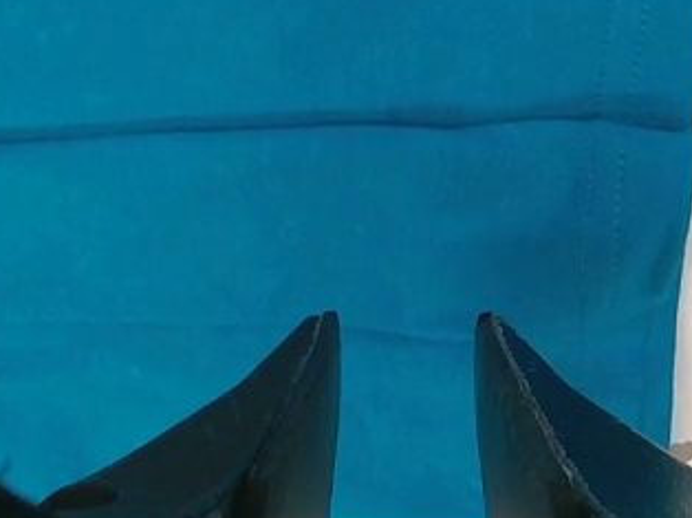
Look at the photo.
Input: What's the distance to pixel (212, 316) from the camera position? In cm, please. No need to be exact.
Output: 21
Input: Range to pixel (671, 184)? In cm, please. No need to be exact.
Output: 18
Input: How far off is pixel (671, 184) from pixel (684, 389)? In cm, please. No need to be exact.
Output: 5
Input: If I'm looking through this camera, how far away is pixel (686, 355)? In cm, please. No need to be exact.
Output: 20
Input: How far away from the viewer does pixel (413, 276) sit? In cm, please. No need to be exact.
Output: 20
